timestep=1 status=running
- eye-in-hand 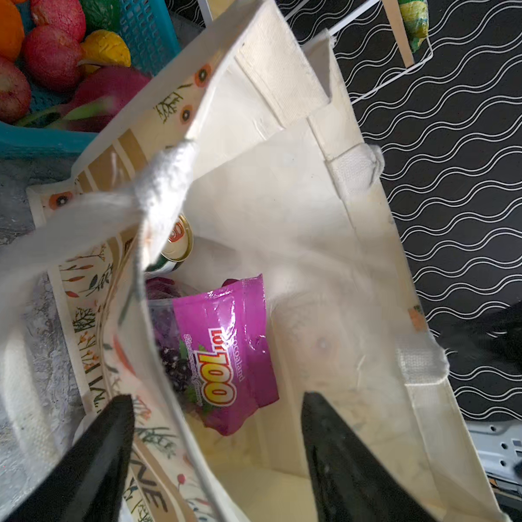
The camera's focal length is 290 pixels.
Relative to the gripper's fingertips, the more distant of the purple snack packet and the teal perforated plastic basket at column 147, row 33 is the teal perforated plastic basket.
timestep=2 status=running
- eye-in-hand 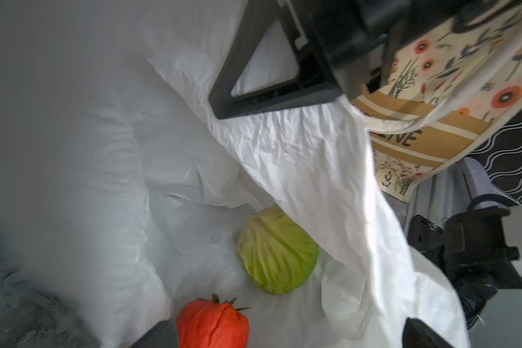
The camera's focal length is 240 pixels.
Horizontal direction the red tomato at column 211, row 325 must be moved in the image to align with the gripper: right.
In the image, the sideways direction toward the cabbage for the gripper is left.
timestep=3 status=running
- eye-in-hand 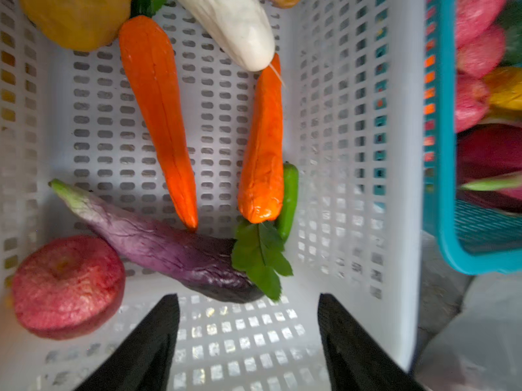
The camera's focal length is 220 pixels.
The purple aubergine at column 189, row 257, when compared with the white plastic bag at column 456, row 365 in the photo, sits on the left.
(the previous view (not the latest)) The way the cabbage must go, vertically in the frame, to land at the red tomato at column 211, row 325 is down.
